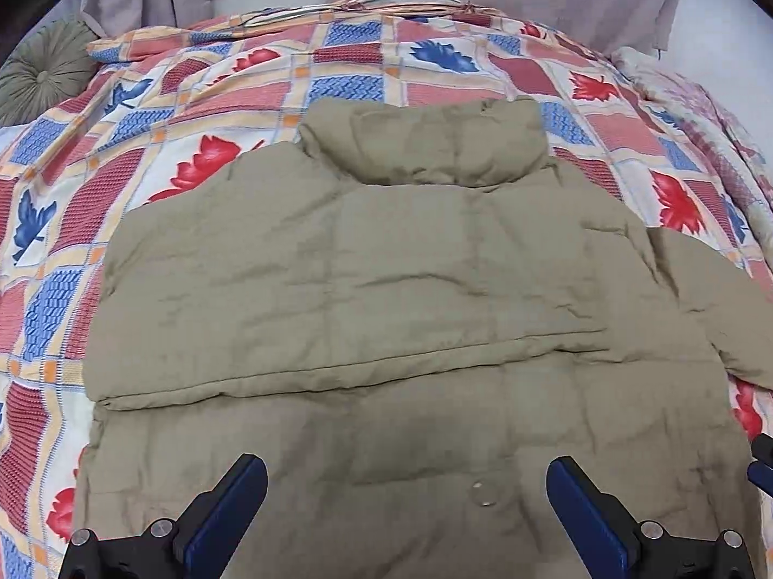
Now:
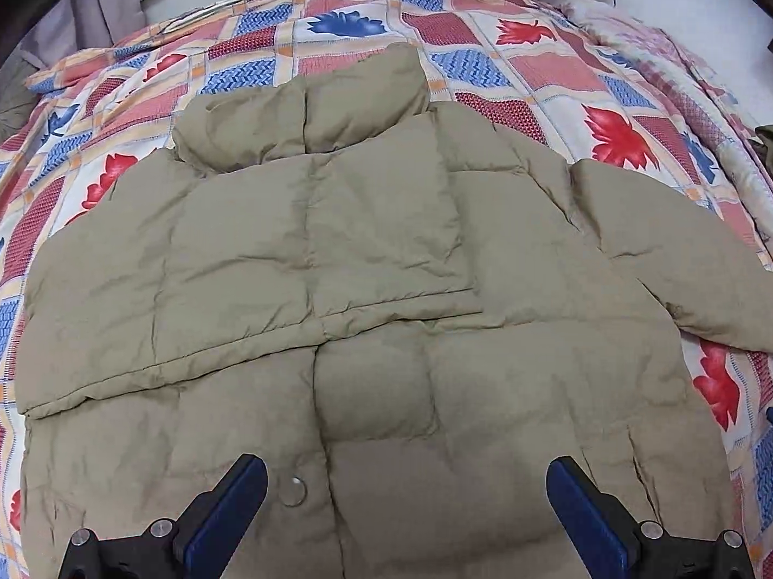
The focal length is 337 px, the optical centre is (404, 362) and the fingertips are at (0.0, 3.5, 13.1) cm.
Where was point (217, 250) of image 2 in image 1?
[390, 262]
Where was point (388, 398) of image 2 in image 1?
[557, 414]
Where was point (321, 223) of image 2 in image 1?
[484, 255]
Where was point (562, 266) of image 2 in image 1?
[653, 316]
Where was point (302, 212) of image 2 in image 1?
[472, 242]
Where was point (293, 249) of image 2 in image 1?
[467, 276]
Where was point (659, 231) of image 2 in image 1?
[718, 293]
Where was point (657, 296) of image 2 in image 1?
[714, 345]
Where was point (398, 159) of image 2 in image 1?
[539, 209]
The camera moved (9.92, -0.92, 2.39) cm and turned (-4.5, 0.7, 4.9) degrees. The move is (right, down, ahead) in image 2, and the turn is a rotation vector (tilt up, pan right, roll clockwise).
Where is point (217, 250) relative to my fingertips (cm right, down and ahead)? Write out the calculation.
In image 1: (390, 262)
Lens distortion: too large to triangulate
Estimated depth ≈ 17.4 cm
Right of the camera ≈ -11.4 cm
Down from the camera ≈ -6.8 cm
From the fingertips = (right, down, depth) - fingertips = (-11.4, -6.8, 17.4) - (0.0, 3.5, 13.1) = (-11.4, -10.3, 4.3) cm
Between the fingers? no
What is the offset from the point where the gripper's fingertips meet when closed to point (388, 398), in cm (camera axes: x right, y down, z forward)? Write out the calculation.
In image 1: (557, 414)
Lens distortion: too large to triangulate
Estimated depth ≈ 16.5 cm
Right of the camera = (x - centre x) · depth / focal length = (388 - 404) · 16.5 / 337 = -0.8 cm
Down from the camera = (y - centre y) · depth / focal length = (398 - 362) · 16.5 / 337 = 1.8 cm
From the fingertips = (right, down, depth) - fingertips = (-0.8, 1.8, 16.5) - (0.0, 3.5, 13.1) = (-0.8, -1.7, 3.4) cm
Between the fingers? no
